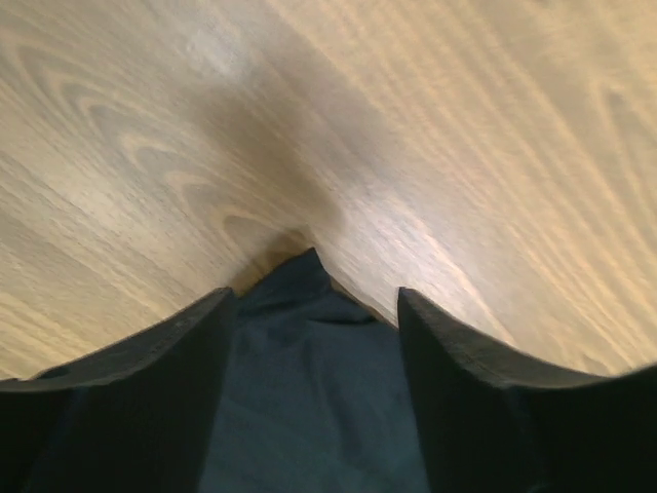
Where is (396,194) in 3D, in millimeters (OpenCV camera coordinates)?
(31, -27, 191)

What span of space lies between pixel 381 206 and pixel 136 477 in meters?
0.146

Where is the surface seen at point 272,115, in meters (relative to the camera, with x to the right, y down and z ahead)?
(-0.025, -0.058, 0.170)

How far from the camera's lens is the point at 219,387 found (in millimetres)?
131

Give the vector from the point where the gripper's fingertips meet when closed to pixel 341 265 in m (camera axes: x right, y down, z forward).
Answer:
(0.011, -0.010, 0.049)

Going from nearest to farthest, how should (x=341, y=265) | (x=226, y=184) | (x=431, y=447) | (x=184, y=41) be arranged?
(x=431, y=447) → (x=184, y=41) → (x=226, y=184) → (x=341, y=265)

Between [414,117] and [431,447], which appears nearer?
[431,447]

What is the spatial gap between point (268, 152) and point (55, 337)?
0.132 meters

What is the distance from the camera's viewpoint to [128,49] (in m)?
0.153

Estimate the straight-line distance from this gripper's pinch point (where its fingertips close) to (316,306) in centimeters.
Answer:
5.5

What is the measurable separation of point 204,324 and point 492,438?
0.081 m

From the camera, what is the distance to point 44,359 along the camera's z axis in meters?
0.189

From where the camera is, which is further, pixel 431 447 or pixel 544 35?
pixel 544 35

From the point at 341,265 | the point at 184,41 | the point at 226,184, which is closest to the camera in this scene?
the point at 184,41

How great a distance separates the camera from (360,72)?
170 millimetres

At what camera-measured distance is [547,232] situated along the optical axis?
0.213m

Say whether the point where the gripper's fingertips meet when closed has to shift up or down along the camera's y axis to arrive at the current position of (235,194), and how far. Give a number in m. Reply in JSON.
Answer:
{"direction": "up", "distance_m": 0.042}

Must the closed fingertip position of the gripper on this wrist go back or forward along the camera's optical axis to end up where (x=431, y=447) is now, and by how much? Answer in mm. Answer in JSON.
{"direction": "back", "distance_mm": 46}

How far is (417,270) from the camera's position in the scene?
0.679 ft

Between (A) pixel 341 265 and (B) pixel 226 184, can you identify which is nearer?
(B) pixel 226 184

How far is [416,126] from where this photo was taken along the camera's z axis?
0.182 metres

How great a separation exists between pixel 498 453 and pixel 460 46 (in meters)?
0.166

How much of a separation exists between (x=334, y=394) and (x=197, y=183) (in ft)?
0.439

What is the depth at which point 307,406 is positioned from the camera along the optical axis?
22.3 centimetres

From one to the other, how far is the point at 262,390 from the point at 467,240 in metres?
0.134

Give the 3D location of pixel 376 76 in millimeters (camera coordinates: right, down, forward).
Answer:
(19, -75, 171)

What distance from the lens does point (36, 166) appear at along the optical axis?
161 millimetres
